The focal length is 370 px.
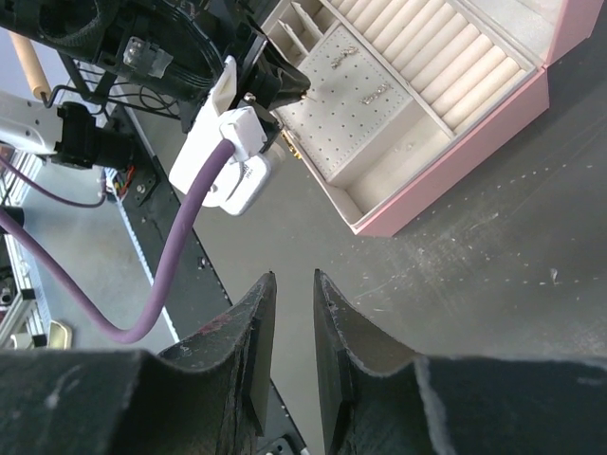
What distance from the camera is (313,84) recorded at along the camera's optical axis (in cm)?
33.8

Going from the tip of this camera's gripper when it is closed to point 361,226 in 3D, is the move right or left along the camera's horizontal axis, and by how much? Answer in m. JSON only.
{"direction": "right", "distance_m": 0.051}

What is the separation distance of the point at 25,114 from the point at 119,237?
9.75 inches

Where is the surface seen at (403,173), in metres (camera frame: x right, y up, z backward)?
(0.087, 0.049, -0.322)

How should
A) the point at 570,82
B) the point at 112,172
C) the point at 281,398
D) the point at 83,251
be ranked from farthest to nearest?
the point at 83,251 > the point at 112,172 > the point at 281,398 > the point at 570,82

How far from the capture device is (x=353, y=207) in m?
0.34

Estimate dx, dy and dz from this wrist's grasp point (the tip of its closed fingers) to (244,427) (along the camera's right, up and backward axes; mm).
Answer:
(-8, -18, 78)

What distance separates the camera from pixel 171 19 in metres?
0.20

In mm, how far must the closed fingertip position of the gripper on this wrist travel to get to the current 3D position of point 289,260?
293

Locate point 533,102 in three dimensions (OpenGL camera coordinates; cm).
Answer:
(16.8, 9.3, -26.8)

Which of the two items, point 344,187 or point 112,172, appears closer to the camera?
point 344,187

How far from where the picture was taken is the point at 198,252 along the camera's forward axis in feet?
1.74

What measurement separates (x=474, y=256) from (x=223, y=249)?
316 mm

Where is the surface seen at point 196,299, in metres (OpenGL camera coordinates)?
(-0.152, -0.097, -0.528)

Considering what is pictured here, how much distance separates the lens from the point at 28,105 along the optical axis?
0.46 meters

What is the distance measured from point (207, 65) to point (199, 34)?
0.055 feet

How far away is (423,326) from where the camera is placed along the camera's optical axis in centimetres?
34.9

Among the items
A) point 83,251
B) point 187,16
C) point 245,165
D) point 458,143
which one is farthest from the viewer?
point 83,251

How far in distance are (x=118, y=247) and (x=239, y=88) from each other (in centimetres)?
53.8

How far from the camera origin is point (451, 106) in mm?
277

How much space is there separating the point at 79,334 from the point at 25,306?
0.23 meters

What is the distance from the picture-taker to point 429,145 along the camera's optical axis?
1.015ft

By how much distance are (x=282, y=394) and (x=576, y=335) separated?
30.6 centimetres

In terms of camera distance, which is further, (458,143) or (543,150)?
(543,150)

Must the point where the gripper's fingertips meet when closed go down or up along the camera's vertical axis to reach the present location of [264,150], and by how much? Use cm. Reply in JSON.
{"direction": "up", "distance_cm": 5.9}

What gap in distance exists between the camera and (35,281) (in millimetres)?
842

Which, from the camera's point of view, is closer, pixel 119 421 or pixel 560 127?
pixel 119 421
